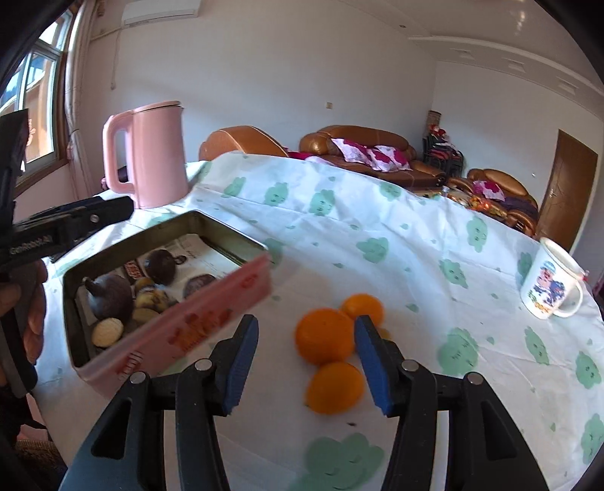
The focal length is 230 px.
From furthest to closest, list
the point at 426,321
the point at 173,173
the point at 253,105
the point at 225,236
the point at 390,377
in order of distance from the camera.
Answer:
the point at 253,105
the point at 173,173
the point at 225,236
the point at 426,321
the point at 390,377

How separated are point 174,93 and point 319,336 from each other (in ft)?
8.259

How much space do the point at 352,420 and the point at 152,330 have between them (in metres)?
0.151

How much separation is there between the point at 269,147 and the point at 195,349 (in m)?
1.338

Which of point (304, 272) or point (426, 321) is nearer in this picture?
point (426, 321)

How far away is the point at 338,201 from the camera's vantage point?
1.308 feet

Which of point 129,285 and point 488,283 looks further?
point 488,283

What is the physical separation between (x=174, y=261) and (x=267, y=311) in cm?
12.3

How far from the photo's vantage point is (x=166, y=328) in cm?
13.8

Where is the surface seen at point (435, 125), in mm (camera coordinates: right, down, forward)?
(2466, -2545, 3327)

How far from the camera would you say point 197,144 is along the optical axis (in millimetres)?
1993

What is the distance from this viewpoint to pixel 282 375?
15.9 cm

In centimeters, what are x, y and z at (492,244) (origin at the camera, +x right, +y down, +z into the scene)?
(32.6, -2.8, 30.5)

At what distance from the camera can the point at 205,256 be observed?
10.68 inches

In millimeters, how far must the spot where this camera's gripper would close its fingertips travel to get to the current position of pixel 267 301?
100

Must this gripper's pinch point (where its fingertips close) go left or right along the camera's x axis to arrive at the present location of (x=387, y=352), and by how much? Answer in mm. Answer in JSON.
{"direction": "right", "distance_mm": 32}

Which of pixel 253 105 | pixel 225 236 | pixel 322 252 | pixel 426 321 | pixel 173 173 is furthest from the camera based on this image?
pixel 253 105

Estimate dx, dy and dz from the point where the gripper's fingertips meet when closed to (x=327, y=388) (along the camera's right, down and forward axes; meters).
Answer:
(0.013, 0.045, 0.002)

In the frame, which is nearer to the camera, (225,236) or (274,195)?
(225,236)

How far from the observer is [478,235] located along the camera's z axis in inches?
12.44

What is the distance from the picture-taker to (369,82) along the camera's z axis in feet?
8.337

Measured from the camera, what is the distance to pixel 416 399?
56 millimetres

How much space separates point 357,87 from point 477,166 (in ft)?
8.238

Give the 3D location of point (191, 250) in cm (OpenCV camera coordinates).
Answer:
(-14.8, -1.3, 27.9)

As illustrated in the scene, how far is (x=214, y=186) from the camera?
1.530ft

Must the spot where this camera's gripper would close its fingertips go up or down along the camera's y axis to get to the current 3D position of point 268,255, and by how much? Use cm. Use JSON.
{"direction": "up", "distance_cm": 4.1}

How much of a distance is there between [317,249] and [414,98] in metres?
4.468
